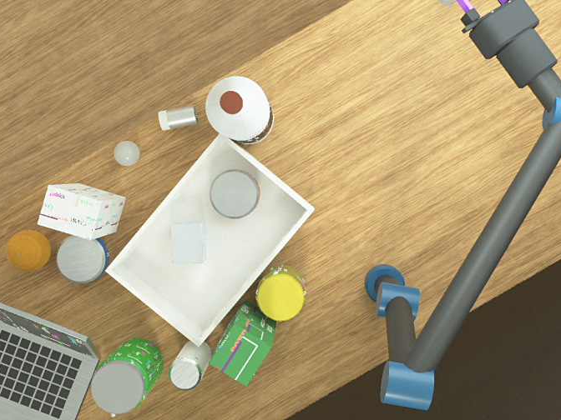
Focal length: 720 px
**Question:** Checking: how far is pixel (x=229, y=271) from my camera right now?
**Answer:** 1.28 m

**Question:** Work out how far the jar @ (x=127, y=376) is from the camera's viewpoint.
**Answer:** 1.14 m

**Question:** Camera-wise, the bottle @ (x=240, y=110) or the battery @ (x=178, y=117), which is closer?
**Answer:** The bottle

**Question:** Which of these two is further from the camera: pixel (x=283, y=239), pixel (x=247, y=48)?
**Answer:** Pixel (x=247, y=48)

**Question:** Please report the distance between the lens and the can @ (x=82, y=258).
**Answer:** 1.25 m

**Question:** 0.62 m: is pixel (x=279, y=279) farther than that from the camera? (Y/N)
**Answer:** Y

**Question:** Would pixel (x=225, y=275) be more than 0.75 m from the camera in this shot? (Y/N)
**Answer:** Y

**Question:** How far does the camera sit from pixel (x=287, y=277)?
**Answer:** 1.17 m

